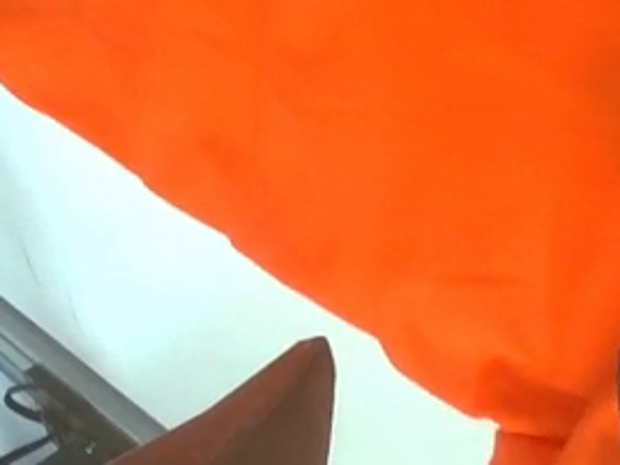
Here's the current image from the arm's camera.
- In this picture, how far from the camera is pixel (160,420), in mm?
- ~534mm
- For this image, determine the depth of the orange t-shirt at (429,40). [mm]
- ~220mm
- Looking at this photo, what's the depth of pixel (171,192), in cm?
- ~36.1cm
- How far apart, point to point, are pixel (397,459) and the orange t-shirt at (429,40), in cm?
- ~18.2cm
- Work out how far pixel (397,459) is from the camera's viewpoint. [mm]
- ~343mm
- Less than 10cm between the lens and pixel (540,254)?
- no
